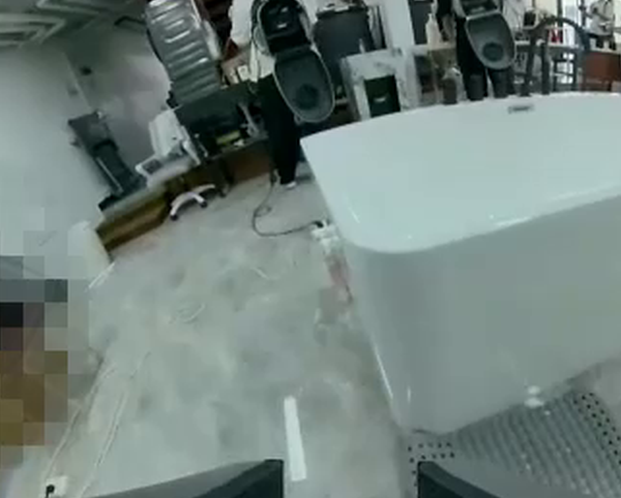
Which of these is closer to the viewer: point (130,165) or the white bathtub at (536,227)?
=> white bathtub at (536,227)
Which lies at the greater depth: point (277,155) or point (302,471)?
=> point (277,155)
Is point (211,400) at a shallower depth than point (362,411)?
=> no
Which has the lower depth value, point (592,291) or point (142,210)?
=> point (592,291)
